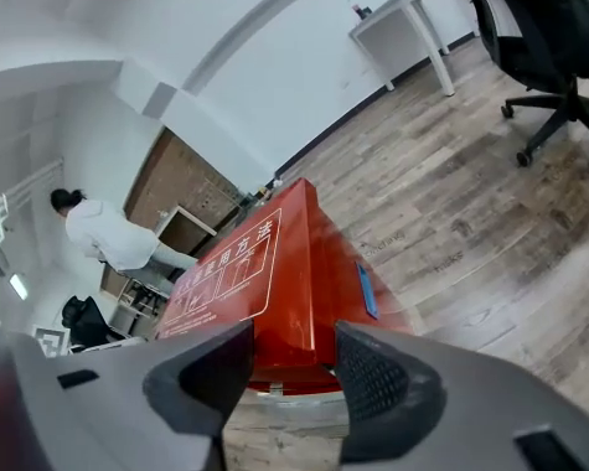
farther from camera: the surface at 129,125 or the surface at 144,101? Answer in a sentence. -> My answer is the surface at 129,125.
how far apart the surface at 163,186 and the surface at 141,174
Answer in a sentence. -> They're about 35 centimeters apart.
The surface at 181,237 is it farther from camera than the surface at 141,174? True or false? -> True
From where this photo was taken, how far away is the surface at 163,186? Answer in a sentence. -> The depth is 222 centimeters.
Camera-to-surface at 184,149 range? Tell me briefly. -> 194 centimeters.
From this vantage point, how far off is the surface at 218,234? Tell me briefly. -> Looks like 258 centimeters.
